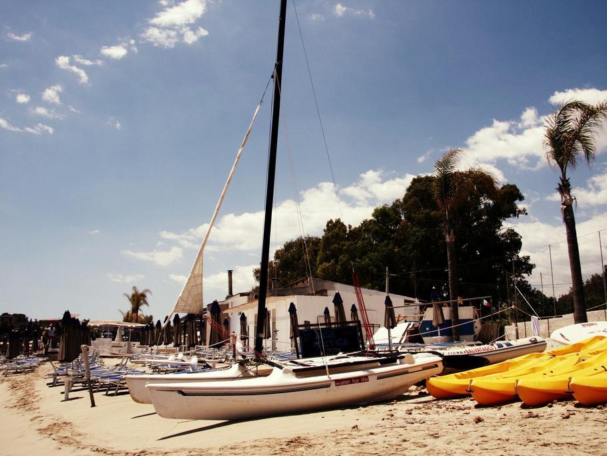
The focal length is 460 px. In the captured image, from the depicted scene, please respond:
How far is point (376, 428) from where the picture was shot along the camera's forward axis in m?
7.50

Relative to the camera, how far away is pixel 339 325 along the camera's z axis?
560 inches

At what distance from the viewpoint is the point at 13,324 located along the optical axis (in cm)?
5618

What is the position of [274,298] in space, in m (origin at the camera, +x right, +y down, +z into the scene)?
(-1.68, 4.15, 27.30)

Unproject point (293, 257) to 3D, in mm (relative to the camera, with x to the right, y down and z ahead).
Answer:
(-1170, 3507, 54517)

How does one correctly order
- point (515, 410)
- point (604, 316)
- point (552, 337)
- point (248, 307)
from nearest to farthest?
point (515, 410), point (552, 337), point (604, 316), point (248, 307)

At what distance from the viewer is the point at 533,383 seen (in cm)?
758

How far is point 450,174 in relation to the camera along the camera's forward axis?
21979 mm

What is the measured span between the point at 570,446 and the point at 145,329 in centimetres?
3139

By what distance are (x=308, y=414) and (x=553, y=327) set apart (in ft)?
55.1

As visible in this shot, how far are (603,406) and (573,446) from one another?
6.15 ft

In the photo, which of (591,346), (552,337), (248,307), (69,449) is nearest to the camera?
(69,449)

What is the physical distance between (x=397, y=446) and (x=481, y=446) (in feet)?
3.60

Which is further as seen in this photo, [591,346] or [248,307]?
[248,307]

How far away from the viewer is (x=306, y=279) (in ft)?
142

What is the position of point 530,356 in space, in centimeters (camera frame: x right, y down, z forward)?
(573, 325, 1164)

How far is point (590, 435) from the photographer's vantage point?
18.5 ft

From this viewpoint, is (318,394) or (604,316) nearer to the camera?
(318,394)

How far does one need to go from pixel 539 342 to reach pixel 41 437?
13.9m

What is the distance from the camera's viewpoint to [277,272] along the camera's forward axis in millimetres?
55353

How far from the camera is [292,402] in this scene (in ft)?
31.5

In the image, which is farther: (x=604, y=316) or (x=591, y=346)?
(x=604, y=316)

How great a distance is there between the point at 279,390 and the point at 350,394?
1614 millimetres
